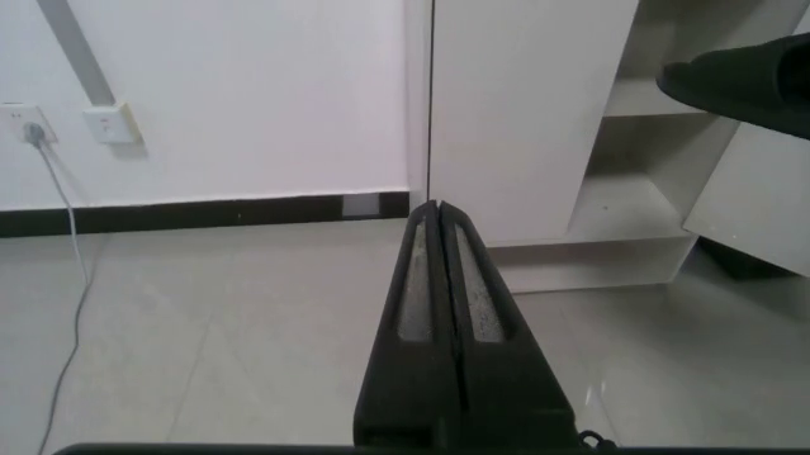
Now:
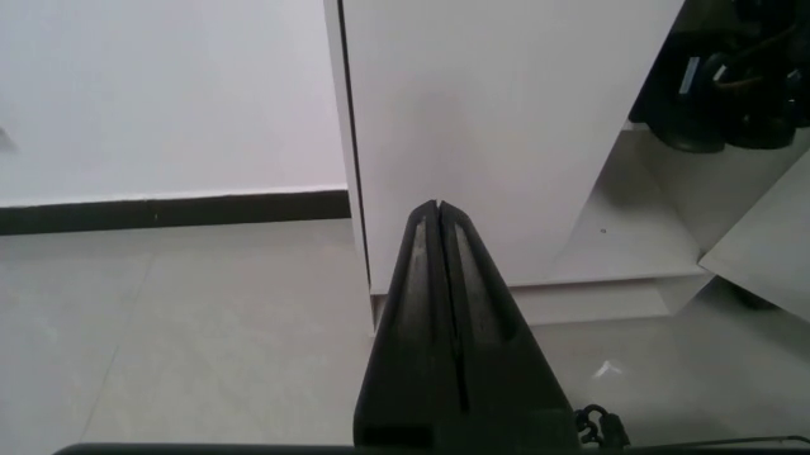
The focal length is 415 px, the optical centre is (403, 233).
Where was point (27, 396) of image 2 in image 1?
[149, 345]
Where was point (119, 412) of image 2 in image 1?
[225, 355]
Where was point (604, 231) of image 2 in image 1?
[603, 207]
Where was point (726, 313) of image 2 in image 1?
[709, 279]
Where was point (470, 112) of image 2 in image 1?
[512, 93]
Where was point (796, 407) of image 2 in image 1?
[771, 343]
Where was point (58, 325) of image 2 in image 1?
[168, 295]
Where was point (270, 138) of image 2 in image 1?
[342, 147]
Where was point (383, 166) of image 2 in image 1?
[454, 132]
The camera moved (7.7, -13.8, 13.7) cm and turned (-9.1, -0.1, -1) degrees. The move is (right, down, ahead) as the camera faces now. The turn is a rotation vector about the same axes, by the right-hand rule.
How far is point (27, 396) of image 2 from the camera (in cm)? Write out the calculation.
Match in image 1: (149, 345)
Lens distortion: small
Without the rotation = (149, 345) rotated by (9.1, 0.1, 1) degrees = (156, 272)
Parallax in x = 156 - 27 = 129 px
Pixels from centre = 156 - 403 = -247 px
Depth = (focal length * move right - pixels from centre * move ahead) / parallax = (415 * 7.7 - (-247) * 13.7) / 129 = (3195.5 - (-3383.9)) / 129 = 6579.4 / 129 = 51.0 cm
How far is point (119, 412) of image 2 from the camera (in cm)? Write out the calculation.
Match in image 1: (225, 355)
Lens distortion: small
Without the rotation = (225, 355) rotated by (9.1, 0.1, 1) degrees = (230, 283)
Parallax in y = 283 - 412 = -129 px
Pixels from centre = 283 - 233 = 50 px
Depth = (focal length * move down - pixels from centre * move ahead) / parallax = (415 * (-13.8) - 50 * 13.7) / (-129) = (-5727 - 685) / (-129) = -6412 / (-129) = 49.7 cm
